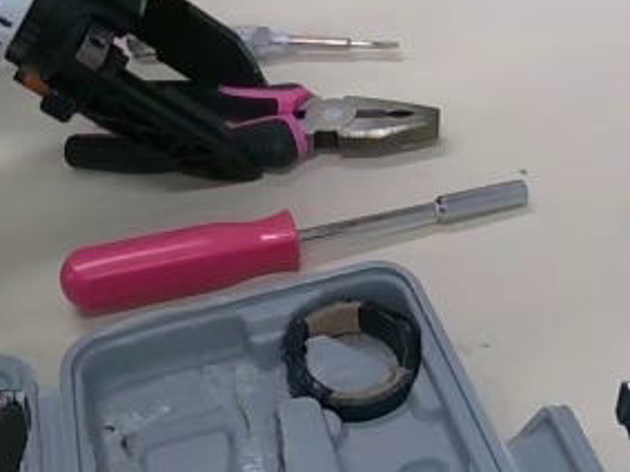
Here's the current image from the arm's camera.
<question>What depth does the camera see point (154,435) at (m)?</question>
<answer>0.273 m.</answer>
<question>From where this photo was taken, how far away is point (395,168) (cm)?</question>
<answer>38.0 cm.</answer>
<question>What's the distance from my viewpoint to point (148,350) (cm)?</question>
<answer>29.0 cm.</answer>
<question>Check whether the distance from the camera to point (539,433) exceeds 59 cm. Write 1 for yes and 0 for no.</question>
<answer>0</answer>
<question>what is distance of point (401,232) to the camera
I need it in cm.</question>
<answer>35.3 cm.</answer>
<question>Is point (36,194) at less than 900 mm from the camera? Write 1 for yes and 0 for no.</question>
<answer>1</answer>
